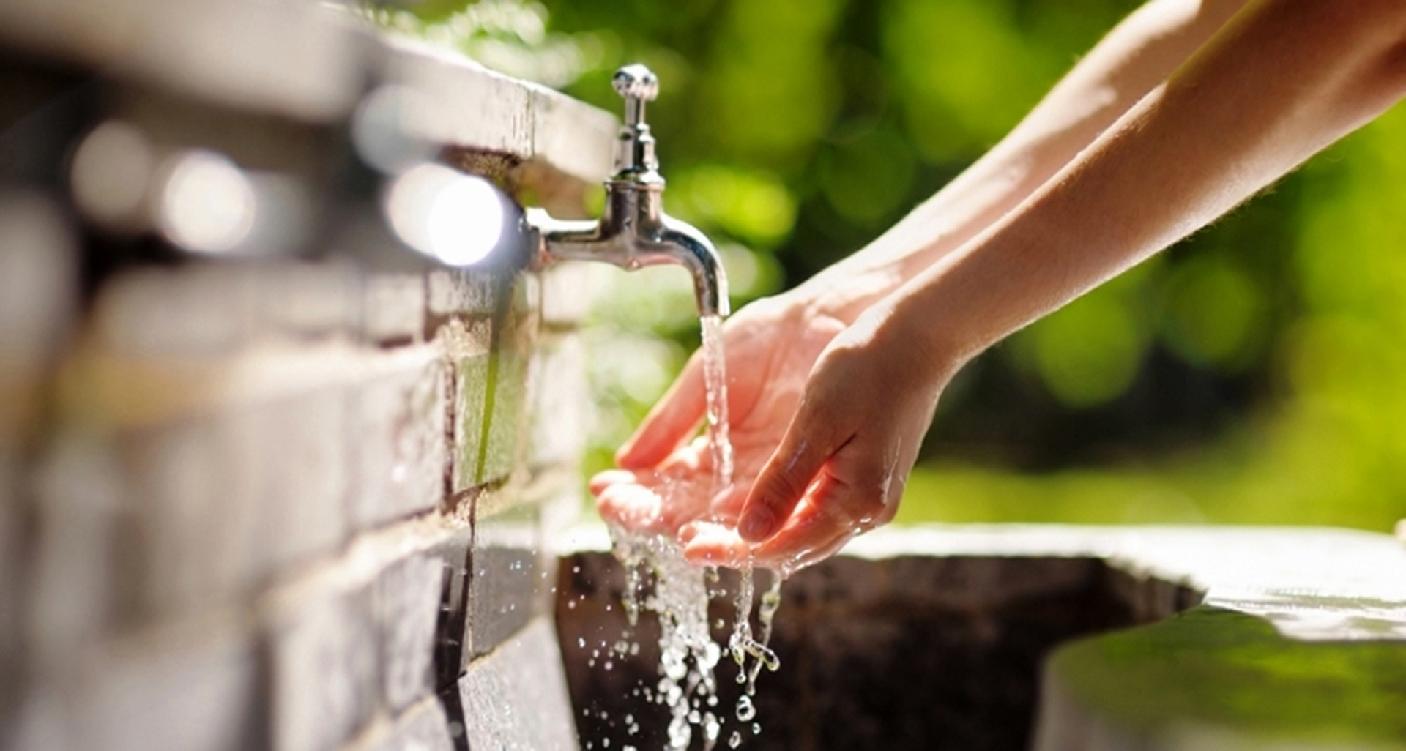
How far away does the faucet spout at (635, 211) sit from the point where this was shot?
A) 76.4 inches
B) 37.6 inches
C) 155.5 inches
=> B
